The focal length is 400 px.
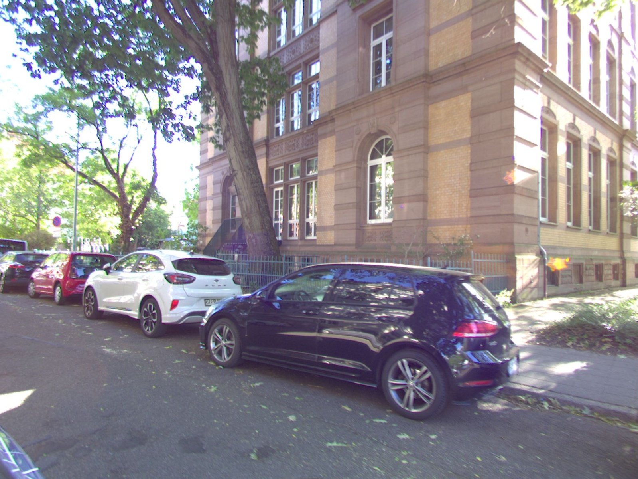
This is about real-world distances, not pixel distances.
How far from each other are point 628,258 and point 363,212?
11735 mm

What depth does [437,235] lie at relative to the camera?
1088 centimetres

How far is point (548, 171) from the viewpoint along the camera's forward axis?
12753mm

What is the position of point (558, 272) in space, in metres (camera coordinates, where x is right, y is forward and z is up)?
(7.36, 12.32, -0.99)

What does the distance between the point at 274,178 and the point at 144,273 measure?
1284cm

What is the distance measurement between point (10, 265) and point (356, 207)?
1203 centimetres

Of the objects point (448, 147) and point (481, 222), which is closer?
point (481, 222)

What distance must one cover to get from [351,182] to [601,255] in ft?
31.8

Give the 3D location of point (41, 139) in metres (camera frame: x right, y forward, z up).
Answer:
(-13.01, 18.43, 4.54)

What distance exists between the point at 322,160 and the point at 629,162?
13498mm

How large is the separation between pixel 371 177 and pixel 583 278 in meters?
8.03

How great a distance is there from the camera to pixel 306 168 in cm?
1759

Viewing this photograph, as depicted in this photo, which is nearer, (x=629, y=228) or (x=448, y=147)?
(x=448, y=147)

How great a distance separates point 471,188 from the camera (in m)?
11.2

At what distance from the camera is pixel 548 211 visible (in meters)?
12.7

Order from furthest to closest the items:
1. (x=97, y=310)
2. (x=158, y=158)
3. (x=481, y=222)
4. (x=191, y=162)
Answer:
(x=191, y=162)
(x=158, y=158)
(x=481, y=222)
(x=97, y=310)

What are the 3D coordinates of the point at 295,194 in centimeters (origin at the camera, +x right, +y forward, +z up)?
(-107, 1816, 202)

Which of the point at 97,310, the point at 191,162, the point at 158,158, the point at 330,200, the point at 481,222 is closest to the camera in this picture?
the point at 97,310

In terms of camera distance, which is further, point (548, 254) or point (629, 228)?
point (629, 228)

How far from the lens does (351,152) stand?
14.6 meters

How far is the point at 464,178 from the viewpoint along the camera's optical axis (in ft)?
37.6

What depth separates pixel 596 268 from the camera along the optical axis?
47.5 ft

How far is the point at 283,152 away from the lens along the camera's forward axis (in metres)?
18.6
